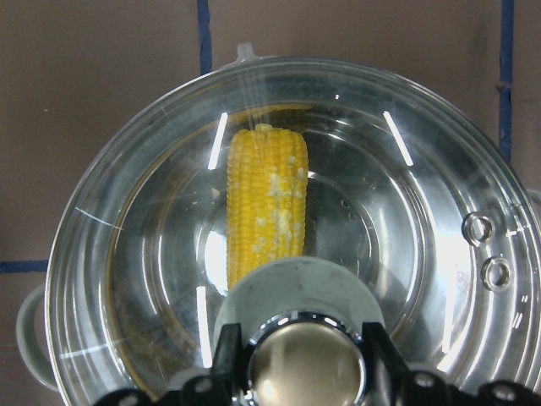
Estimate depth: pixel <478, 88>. 12.4 inches
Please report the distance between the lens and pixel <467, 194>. 7.9 inches
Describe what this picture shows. A shiny metal pot with a clear lid holds an ear of corn, seen from above, with a round knob and black gripper parts at the bottom of the view.
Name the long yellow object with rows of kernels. It is an ear of corn.
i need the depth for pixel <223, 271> 11.6 inches
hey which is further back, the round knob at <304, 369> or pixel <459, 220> pixel <459, 220>
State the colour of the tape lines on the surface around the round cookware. The tape lines are blue.
